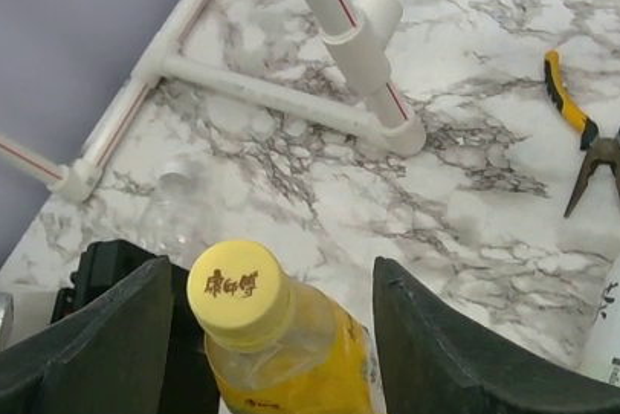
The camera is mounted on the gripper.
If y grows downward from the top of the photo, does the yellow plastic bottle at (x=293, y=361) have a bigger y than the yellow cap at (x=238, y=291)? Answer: Yes
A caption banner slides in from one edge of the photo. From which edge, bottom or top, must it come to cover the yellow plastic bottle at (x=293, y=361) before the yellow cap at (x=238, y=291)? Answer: Bottom
